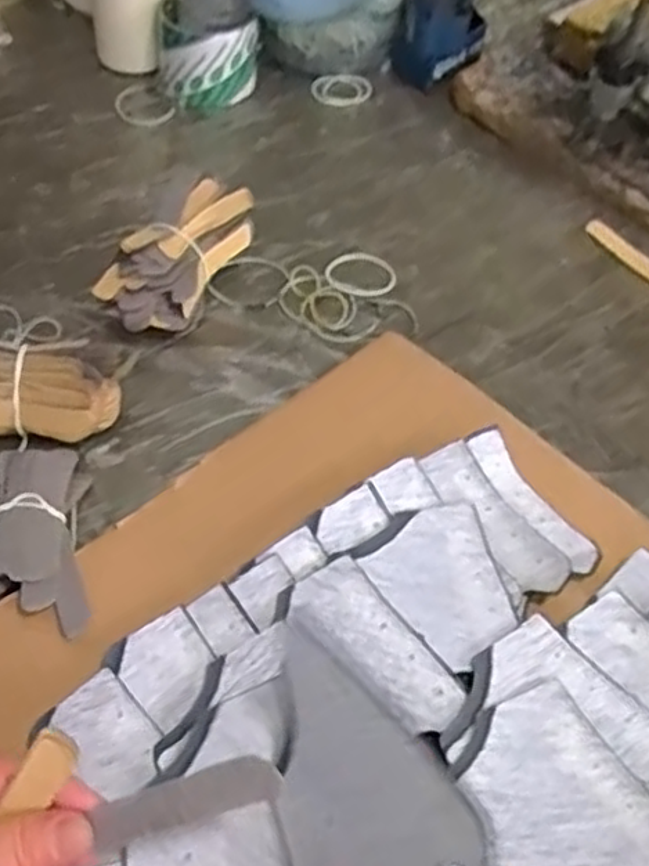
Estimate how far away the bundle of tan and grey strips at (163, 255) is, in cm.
58.8
